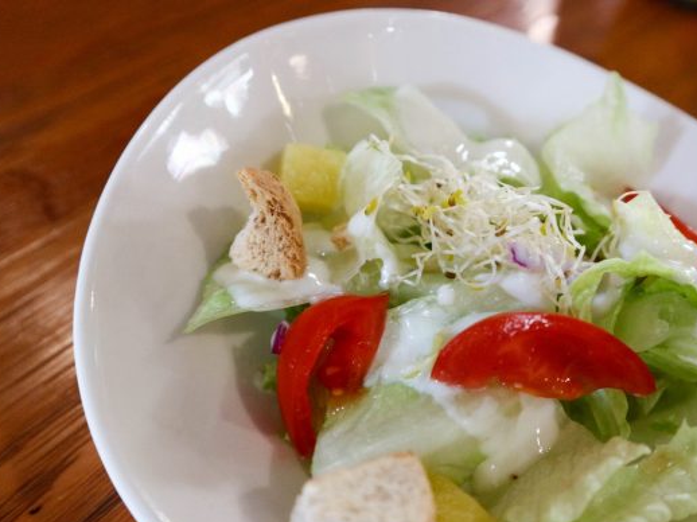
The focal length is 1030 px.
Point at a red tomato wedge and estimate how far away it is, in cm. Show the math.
Location: (541, 358)
Edge pixels: (442, 350), (646, 366)
Span in the image = sqrt((646 - 442)**2 + (366 - 350)**2) = 205 px
Actual span ~ 5.4 cm
Distance from the camera = focal length * actual span / span in the image = 1030 * 5.4 / 205 = 27.1 cm
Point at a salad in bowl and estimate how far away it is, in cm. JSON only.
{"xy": [493, 338], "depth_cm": 27.1}
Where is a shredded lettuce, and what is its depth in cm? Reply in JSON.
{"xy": [659, 493], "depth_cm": 26.2}
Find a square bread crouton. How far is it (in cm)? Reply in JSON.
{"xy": [366, 519], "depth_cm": 22.8}
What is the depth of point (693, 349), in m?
0.293
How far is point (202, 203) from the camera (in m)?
0.302
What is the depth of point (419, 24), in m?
0.362
